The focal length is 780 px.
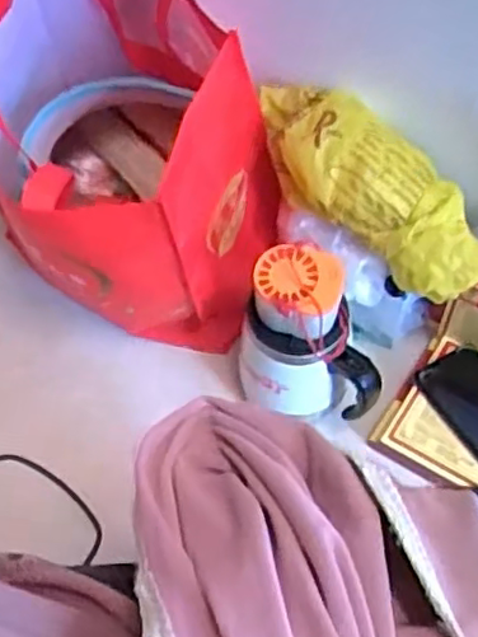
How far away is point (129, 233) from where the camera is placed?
591 mm

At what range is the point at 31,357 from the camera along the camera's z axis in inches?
33.32

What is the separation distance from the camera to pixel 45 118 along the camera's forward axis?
72.2 cm

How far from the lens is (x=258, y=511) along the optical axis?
251 mm

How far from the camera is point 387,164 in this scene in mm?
623

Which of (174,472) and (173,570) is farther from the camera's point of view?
(174,472)

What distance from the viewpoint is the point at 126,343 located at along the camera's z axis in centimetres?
84.1

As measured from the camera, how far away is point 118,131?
813 mm

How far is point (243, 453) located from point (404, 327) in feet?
1.732

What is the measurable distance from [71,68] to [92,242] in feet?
0.888

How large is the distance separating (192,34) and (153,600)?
559mm

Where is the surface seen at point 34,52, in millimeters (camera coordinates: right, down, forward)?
(-207, -269, 784)

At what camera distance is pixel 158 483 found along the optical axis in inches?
10.83

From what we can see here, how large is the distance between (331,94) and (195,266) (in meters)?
0.181

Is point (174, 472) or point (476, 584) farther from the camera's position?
point (174, 472)

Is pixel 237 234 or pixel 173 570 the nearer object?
pixel 173 570

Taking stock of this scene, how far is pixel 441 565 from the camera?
0.236 meters

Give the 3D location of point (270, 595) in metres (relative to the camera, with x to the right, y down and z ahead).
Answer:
(0.009, 0.078, 0.220)

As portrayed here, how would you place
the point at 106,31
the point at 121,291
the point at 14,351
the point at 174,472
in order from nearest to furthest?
the point at 174,472 < the point at 121,291 < the point at 106,31 < the point at 14,351

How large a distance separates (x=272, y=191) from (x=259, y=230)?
39mm

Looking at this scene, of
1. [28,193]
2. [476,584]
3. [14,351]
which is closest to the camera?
[476,584]

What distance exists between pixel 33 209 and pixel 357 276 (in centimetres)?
28.3

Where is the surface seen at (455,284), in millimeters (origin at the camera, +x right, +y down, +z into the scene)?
(177, -28, 652)
